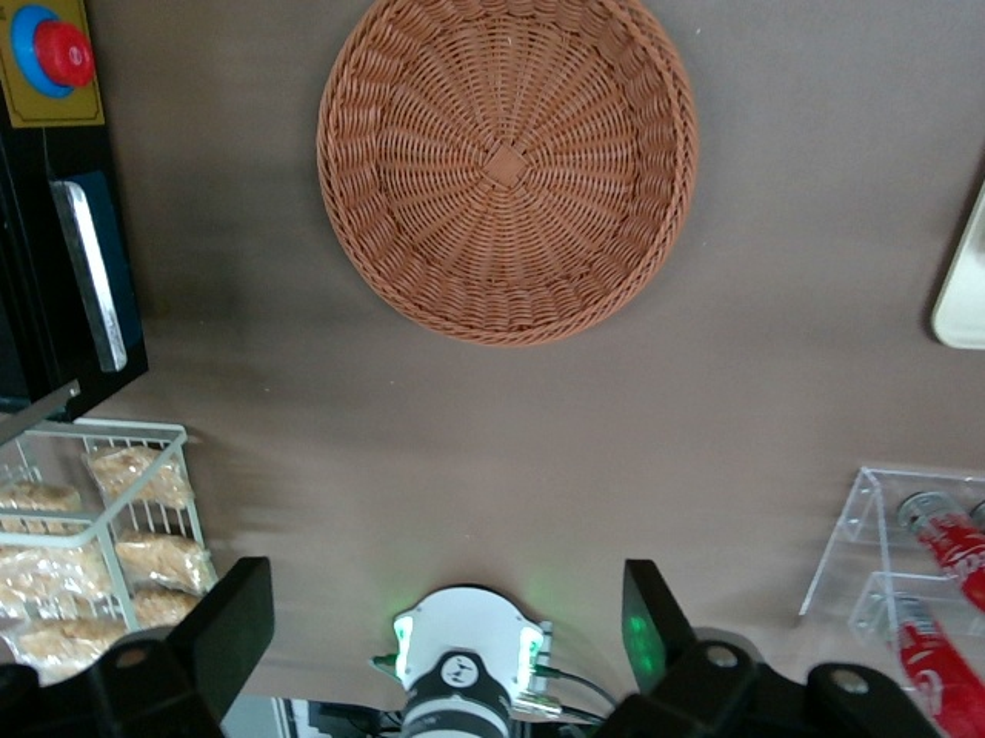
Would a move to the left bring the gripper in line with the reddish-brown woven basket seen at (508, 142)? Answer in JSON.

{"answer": false}

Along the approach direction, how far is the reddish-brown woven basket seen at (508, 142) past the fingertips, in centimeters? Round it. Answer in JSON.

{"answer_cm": 37}

